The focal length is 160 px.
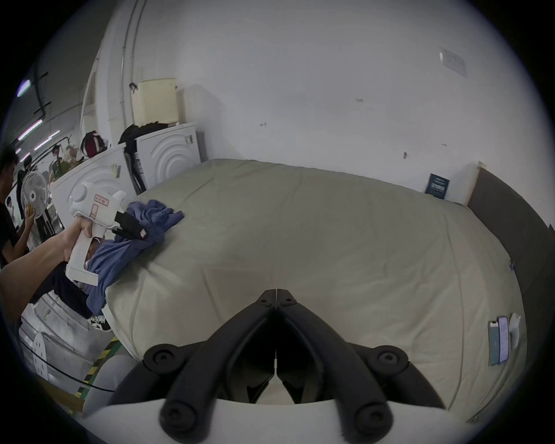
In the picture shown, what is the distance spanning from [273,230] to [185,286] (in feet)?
0.90

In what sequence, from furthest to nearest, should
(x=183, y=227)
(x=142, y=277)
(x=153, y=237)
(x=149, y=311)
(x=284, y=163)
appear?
1. (x=284, y=163)
2. (x=183, y=227)
3. (x=153, y=237)
4. (x=142, y=277)
5. (x=149, y=311)

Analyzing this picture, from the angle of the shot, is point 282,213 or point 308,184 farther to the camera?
point 308,184

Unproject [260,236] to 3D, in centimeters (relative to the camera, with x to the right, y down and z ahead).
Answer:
(-4.6, 3.7, 44.5)

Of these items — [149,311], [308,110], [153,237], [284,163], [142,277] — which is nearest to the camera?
[149,311]

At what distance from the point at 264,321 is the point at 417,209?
802 mm

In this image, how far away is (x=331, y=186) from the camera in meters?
0.72

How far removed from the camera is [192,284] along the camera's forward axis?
314 millimetres

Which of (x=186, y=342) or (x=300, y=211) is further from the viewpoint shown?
(x=300, y=211)

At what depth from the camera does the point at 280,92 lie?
2.855 ft

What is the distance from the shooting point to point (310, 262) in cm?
36.8

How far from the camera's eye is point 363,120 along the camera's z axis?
0.77 m

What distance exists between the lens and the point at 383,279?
1.020ft

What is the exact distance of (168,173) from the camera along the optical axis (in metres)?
1.03

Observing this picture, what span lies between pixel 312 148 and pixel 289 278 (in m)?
0.93

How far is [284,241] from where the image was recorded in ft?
1.39

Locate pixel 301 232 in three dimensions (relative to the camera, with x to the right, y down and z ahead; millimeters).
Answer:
(67, 29, 451)

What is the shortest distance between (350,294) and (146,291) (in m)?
0.46

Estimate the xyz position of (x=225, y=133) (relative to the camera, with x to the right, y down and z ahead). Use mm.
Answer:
(-441, -743, 1205)

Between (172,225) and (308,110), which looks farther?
(308,110)

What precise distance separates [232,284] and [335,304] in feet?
0.69

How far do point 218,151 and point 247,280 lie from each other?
1.34m

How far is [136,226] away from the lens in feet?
1.08
